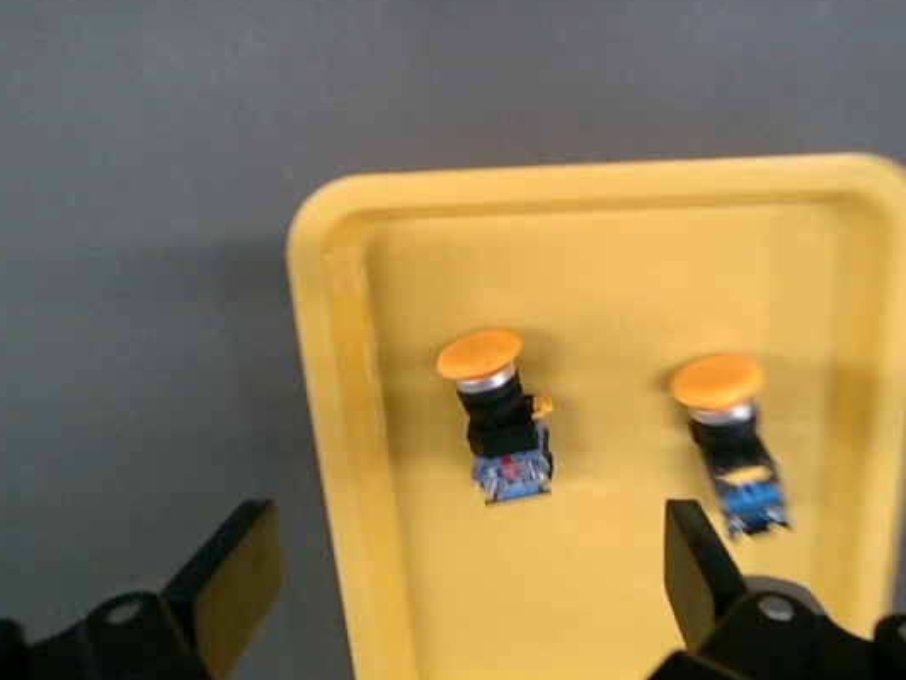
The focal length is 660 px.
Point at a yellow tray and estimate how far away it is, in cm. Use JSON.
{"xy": [627, 270], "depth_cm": 30.5}
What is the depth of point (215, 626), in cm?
11.9
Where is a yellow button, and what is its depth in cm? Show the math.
Position in the image: (722, 380)
Endpoints: (671, 382), (762, 382)
Apparent span = 762 - 671 = 91 px
True span ~ 3.8 cm
Depth = focal length * true span / apparent span = 660 * 3.8 / 91 = 27.6 cm
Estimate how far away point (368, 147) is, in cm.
30.1
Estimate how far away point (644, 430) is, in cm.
32.7
